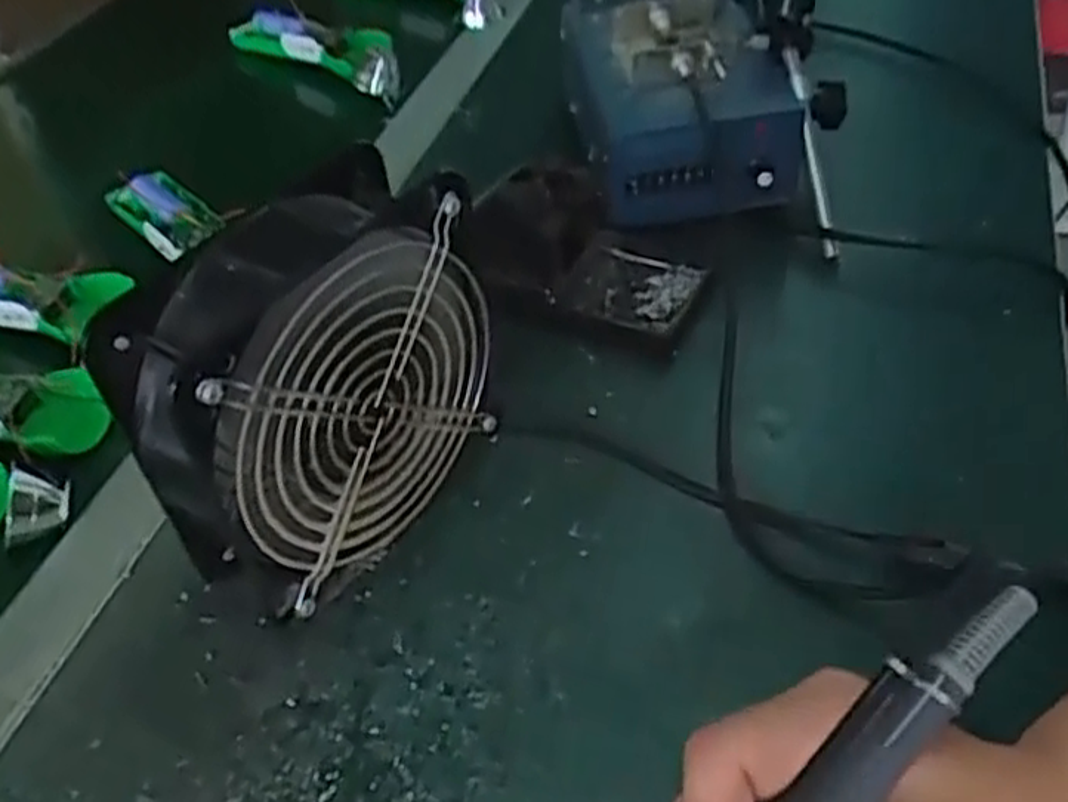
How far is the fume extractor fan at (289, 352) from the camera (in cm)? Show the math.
Opposite edges: (111, 411), (467, 184)
Actual size ≈ 16.3 cm
Apparent size = √((467 − 111)² + (411 − 184)²) = 422 px
Focal length ≈ 990 px
Depth = focal length × actual size ÷ apparent size = 990 × 16.3 ÷ 422 = 38.2 cm
